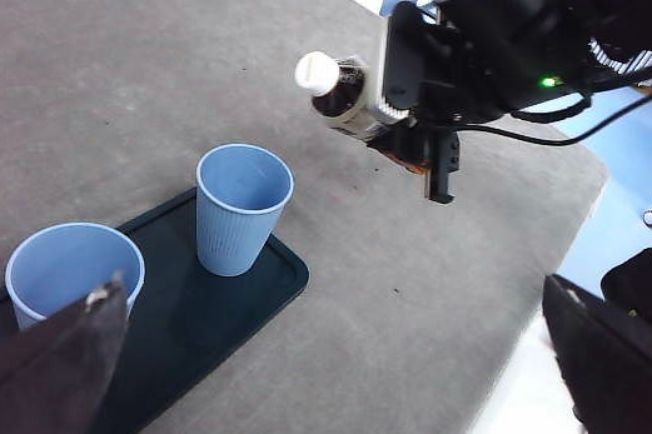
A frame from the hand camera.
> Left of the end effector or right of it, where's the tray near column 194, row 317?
left
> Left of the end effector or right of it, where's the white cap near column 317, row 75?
left
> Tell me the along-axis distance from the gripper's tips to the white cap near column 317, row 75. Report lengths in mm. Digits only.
264
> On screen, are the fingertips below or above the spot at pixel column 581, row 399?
above
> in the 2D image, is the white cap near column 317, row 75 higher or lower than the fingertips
higher
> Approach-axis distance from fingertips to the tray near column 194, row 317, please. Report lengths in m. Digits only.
0.318
